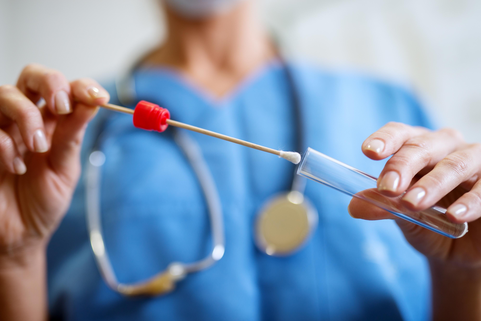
Operator: Given the surface at 219,189 and the transparent tube located at 371,194, return the one closer to the camera.
Robot: the transparent tube located at 371,194
Operator: What's the range from the camera to the stethoscope located at 270,220? Roughly is fine.
Robot: around 0.35 m
Operator: What's the 3D distance the transparent tube located at 371,194 to the cotton swab located at 163,119? Roughly is fine.
Robot: around 0.13 m
